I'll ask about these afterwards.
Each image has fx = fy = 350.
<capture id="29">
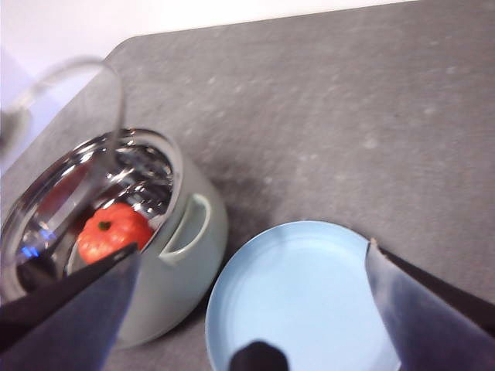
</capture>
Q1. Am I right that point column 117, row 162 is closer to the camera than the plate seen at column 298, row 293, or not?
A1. no

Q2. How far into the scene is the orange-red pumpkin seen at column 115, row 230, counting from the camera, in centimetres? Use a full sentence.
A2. From where the picture was taken, the orange-red pumpkin seen at column 115, row 230 is about 38.4 centimeters away.

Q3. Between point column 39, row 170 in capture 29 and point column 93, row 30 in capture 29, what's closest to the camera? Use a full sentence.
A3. Of point column 39, row 170 in capture 29 and point column 93, row 30 in capture 29, the lower depth value goes to point column 39, row 170 in capture 29.

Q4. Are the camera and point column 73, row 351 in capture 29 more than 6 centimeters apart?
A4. yes

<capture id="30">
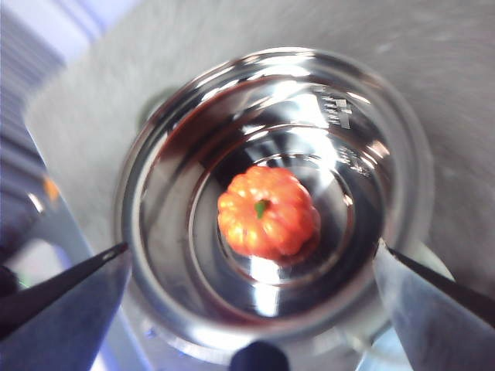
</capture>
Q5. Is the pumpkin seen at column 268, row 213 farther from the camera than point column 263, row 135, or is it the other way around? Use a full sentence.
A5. For the pumpkin seen at column 268, row 213 versus point column 263, row 135, the deeper object is point column 263, row 135.

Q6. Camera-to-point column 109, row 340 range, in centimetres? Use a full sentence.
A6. The distance from the camera to point column 109, row 340 is 10.2 centimeters.

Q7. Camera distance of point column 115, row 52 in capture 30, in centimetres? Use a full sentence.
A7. The range from the camera to point column 115, row 52 in capture 30 is 62.0 centimeters.

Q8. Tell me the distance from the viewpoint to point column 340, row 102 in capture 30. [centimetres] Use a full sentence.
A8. Along the camera's viewing axis, point column 340, row 102 in capture 30 is 28.5 centimeters out.

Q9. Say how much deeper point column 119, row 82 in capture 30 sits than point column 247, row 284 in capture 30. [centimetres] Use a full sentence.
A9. Point column 119, row 82 in capture 30 sits deeper in the scene than point column 247, row 284 in capture 30, by 26.3 centimeters.

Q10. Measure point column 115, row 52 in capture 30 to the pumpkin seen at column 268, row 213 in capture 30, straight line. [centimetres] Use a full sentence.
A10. The distance of point column 115, row 52 in capture 30 from the pumpkin seen at column 268, row 213 in capture 30 is about 50.6 centimeters.

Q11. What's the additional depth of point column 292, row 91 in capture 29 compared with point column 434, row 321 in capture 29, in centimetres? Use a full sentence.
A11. Depth-wise, point column 292, row 91 in capture 29 exceeds point column 434, row 321 in capture 29 by 49.9 centimeters.

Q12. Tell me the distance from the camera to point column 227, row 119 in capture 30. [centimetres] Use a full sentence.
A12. Looking through the camera, point column 227, row 119 in capture 30 is about 33.8 centimeters away.

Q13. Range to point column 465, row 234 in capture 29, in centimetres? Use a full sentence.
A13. Measured from the camera, point column 465, row 234 in capture 29 is 35.4 centimeters away.

